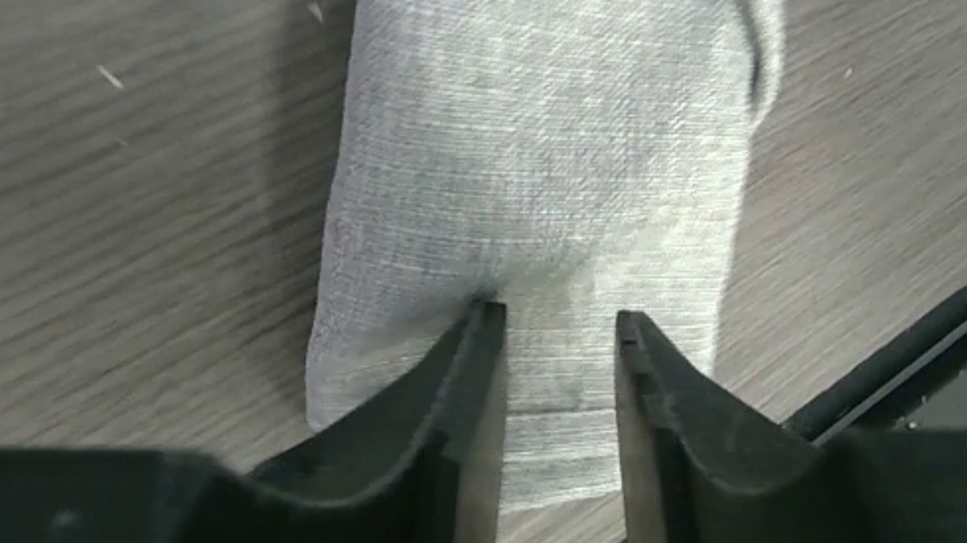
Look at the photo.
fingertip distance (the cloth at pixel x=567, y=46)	52mm
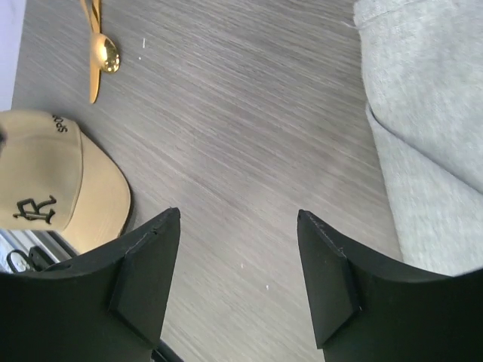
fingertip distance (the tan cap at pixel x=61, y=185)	318mm
